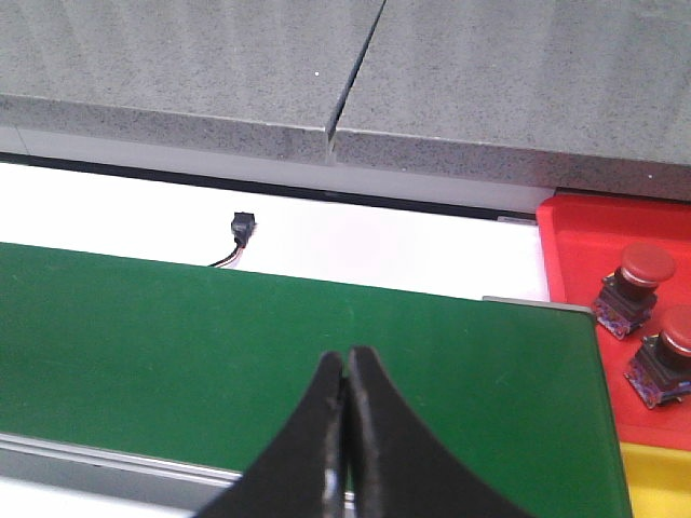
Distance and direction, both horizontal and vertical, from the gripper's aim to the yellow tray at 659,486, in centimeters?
20.3 right, 19.9 down

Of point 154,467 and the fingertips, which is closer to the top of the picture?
the fingertips

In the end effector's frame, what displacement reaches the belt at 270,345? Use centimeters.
5.2 left, 11.5 down, 21.0 forward

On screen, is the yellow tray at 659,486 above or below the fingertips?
below

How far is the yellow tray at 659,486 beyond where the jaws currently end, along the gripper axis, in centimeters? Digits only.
17.6

